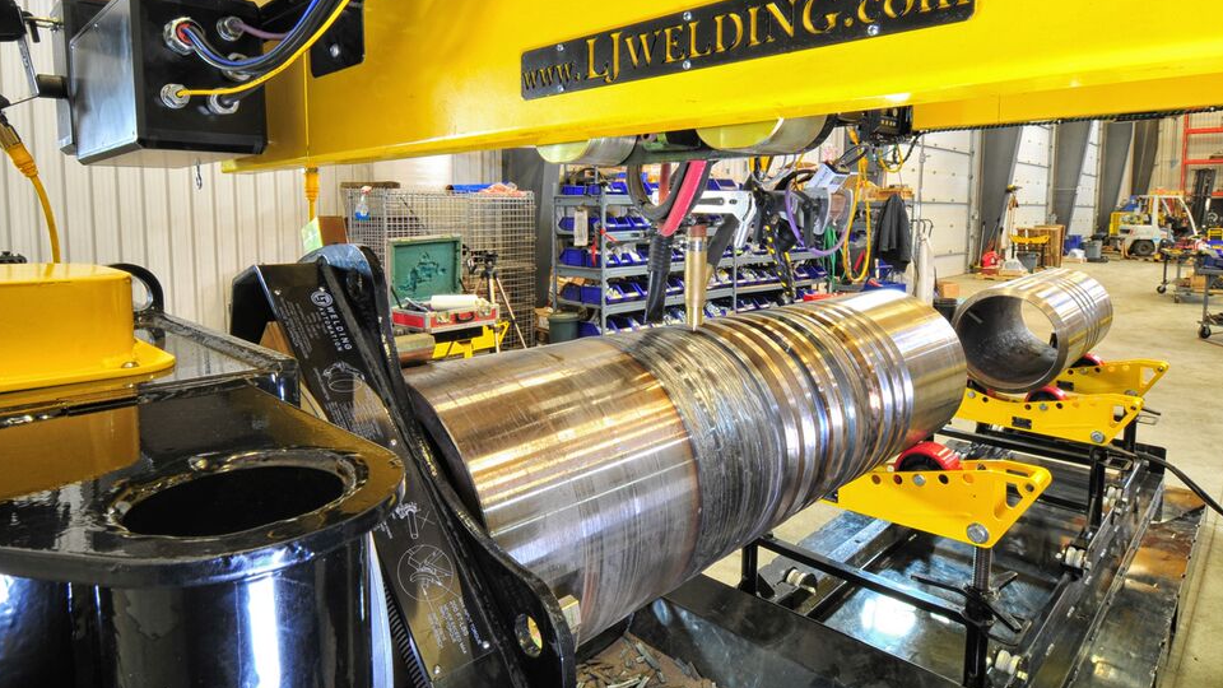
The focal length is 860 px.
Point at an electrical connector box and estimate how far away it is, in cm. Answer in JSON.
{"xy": [140, 80], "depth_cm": 92.4}
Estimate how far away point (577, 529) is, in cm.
89.7
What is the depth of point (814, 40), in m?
0.59
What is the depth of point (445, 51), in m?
0.88
